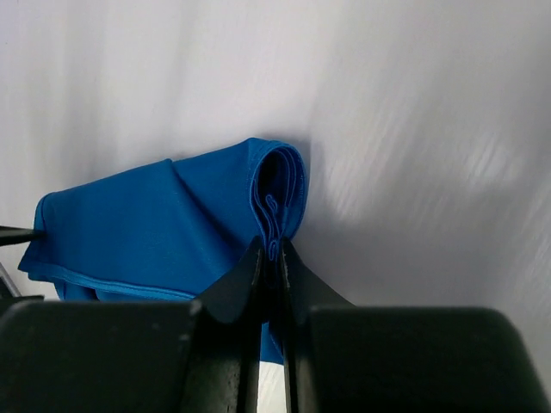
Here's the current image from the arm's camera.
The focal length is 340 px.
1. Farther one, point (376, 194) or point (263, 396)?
point (263, 396)
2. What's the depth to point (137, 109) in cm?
21.3 centimetres
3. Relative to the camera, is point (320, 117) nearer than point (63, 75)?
yes
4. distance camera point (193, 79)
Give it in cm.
17.8 centimetres
